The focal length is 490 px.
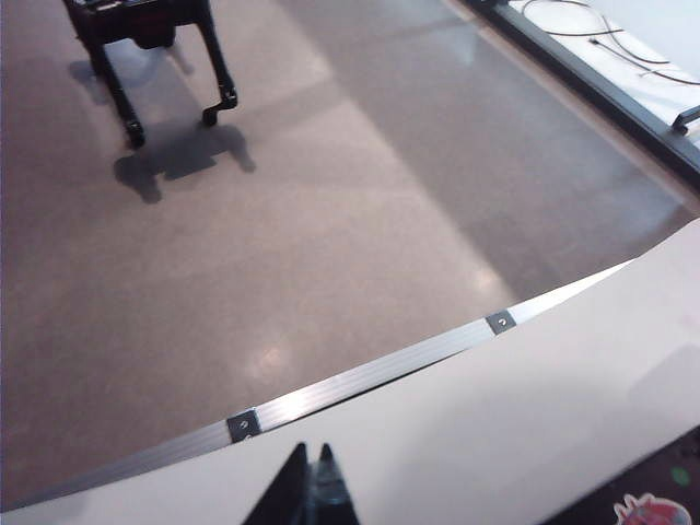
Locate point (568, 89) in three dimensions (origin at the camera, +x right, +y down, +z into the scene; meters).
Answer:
(0.718, -0.600, 1.716)

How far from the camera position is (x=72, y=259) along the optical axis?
4.073 ft

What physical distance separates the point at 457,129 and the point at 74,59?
133.6 centimetres

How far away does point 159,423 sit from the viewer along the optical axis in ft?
3.325

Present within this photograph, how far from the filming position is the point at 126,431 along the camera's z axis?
100.3cm

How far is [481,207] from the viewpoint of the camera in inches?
54.60

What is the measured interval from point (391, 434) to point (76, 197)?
1.328m

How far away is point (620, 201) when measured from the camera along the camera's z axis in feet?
4.641

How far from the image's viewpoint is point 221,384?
3.493 ft

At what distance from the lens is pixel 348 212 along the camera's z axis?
4.463 ft

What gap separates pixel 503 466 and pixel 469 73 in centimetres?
166.1

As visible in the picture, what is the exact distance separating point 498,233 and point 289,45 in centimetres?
106.9

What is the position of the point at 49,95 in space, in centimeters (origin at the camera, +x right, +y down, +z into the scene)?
(-100.0, -54.3, 160.9)

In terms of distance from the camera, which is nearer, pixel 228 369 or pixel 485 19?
pixel 228 369

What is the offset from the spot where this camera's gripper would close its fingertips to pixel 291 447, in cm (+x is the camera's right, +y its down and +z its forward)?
(-3.5, 8.4, 23.3)

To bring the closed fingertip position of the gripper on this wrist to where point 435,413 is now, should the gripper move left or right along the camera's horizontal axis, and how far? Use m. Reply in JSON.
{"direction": "right", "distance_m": 0.062}

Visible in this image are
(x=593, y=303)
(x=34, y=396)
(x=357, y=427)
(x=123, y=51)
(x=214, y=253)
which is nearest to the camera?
(x=357, y=427)

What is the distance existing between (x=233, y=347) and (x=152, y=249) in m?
0.361

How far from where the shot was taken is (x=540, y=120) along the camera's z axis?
161.2 cm

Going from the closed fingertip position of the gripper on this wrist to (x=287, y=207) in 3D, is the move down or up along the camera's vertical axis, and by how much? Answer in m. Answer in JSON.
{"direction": "up", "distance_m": 0.193}

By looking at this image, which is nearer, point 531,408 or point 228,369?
point 531,408

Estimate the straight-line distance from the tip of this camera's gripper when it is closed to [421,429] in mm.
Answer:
260

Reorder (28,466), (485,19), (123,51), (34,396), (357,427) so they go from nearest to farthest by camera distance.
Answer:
(357,427) → (28,466) → (34,396) → (123,51) → (485,19)

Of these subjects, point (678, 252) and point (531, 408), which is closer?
point (531, 408)

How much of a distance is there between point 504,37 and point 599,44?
34.2cm

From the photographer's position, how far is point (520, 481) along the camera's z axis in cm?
32.2

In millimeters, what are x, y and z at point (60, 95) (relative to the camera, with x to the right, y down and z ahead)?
(-965, -543, 1611)
